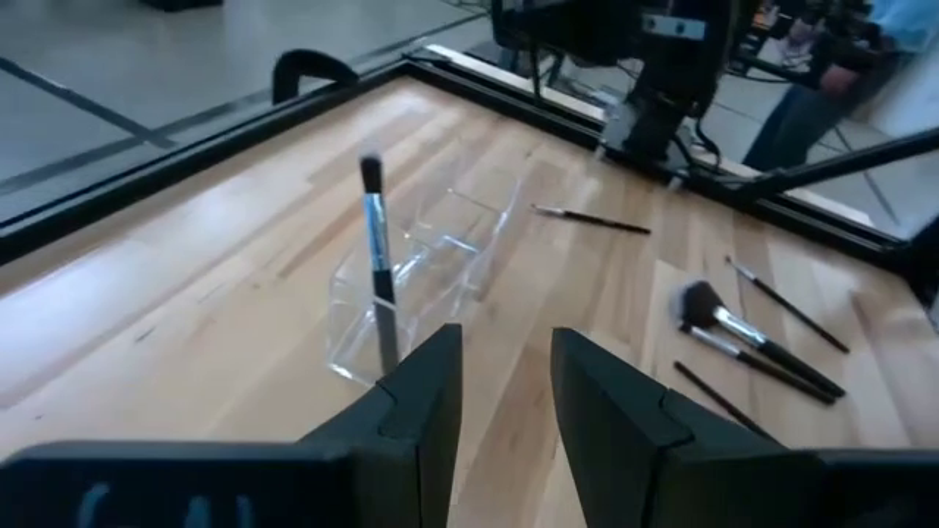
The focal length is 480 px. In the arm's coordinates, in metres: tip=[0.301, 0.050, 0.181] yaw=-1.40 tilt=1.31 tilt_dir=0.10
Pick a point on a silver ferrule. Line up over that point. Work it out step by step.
Silver ferrule: pixel (376, 222)
Spot straight below the gripper: below the image
Gap right in the image ≈ -0.049 m
Gap up in the image ≈ 0.167 m
Image right, in the arm's axes = (cos(yaw), sin(yaw)) = (cos(-1.40), sin(-1.40)) = (0.170, -0.985)
Image up, in the arm's axes = (-sin(yaw), cos(yaw)) = (0.985, 0.170)
Move = gap right · image right + gap up · image up = -0.049 · (0.170, -0.985) + 0.167 · (0.985, 0.170) = (0.156, 0.077) m
Target = tip + move = (0.301, 0.050) + (0.156, 0.077) = (0.457, 0.127) m
Distance to move = √(0.156² + 0.077²) = 0.174 m
Lined up already (within 0.02 m)? 0.174 ≥ 0.02, so no
